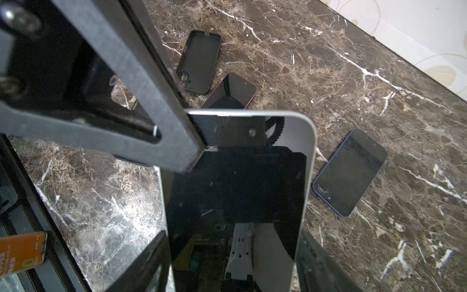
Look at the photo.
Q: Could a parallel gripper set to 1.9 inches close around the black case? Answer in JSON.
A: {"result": false}
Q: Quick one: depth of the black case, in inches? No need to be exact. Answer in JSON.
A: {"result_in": 14}
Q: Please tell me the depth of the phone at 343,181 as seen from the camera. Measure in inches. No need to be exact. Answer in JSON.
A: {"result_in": 11}
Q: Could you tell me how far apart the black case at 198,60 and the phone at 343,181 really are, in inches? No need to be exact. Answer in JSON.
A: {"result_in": 14}
